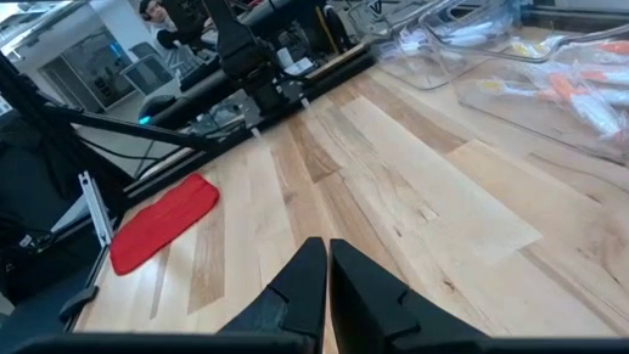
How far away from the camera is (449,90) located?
0.522 m

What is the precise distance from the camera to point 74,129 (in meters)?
0.709

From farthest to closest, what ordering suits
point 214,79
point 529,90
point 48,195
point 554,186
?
point 48,195, point 214,79, point 529,90, point 554,186

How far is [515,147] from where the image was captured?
0.375 m

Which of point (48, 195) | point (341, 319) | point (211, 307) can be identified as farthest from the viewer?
point (48, 195)

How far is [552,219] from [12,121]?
61.79 inches

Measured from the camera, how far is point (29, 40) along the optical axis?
4360mm

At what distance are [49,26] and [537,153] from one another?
545.8cm

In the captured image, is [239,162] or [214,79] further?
[214,79]

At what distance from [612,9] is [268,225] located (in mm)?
457

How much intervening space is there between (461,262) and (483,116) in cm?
20.5

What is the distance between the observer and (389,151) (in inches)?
18.62

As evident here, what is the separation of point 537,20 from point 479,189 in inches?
13.09

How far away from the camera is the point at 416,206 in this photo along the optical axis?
373 mm

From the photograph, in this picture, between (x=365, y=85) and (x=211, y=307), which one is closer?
(x=211, y=307)

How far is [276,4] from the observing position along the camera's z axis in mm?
1123

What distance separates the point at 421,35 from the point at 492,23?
0.105 meters

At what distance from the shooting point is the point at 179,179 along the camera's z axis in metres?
0.774

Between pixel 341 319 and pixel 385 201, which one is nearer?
pixel 341 319

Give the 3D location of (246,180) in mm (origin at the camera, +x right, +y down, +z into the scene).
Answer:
(-105, 6, 597)

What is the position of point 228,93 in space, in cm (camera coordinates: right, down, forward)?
(-25.0, -24.1, 112.9)

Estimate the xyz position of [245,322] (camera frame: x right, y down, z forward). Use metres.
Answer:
(-0.011, 0.023, 0.061)

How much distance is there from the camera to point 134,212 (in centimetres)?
74.9
